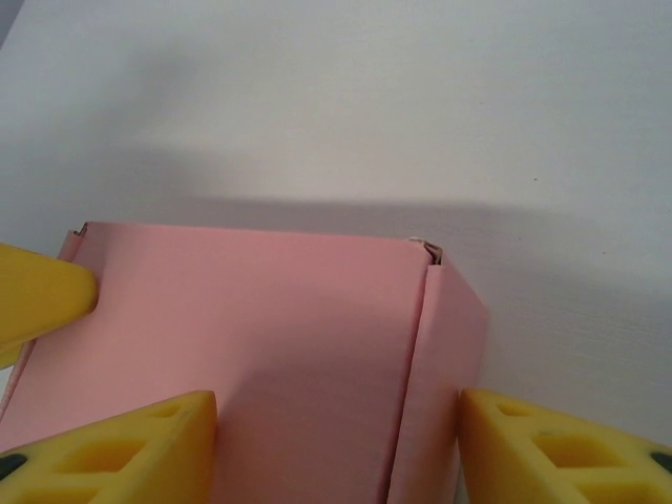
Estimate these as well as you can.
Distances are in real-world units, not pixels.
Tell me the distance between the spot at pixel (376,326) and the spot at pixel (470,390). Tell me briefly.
Close to 2.6 centimeters.
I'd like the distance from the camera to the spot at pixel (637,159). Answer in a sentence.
The spot at pixel (637,159) sits about 10.2 centimeters away.
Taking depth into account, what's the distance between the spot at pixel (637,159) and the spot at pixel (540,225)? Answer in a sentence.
It's about 2.8 centimeters.
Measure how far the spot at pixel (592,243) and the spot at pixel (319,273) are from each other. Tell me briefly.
Estimated: 6.9 centimeters.
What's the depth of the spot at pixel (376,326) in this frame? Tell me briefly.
Approximately 8.4 centimeters.
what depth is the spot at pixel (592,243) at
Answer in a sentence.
The spot at pixel (592,243) sits about 10.2 centimeters away.
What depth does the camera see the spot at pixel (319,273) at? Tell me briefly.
9.5 centimeters.
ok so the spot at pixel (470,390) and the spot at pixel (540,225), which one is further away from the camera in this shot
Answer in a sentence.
The spot at pixel (540,225), it's more distant.
